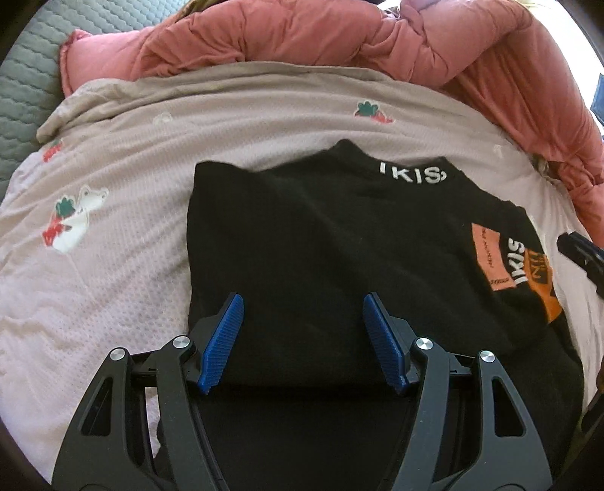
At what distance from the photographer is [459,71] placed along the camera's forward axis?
293 millimetres

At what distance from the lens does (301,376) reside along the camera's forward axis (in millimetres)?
99

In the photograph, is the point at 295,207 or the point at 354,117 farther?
the point at 354,117

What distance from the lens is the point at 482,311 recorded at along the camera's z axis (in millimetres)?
129

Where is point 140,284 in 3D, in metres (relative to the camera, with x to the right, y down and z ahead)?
(-0.113, 0.030, 0.134)

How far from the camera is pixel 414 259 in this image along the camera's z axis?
152 mm

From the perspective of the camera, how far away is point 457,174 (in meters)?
0.230

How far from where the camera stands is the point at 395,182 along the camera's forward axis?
20.7 centimetres

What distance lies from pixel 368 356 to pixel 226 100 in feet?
1.158

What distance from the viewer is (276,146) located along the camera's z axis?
0.224m

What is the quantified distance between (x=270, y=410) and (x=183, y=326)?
0.072 meters

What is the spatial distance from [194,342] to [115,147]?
0.957 feet

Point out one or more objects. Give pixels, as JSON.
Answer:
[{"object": "cuff", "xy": [544, 279]}]

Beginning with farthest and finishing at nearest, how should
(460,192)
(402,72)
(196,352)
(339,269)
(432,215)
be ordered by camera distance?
(402,72) > (460,192) > (432,215) > (339,269) > (196,352)

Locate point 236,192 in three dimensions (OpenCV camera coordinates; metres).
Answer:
(-0.045, -0.034, 0.153)

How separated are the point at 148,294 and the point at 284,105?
28.1 cm

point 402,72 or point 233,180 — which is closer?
point 233,180

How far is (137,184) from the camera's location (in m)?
0.186
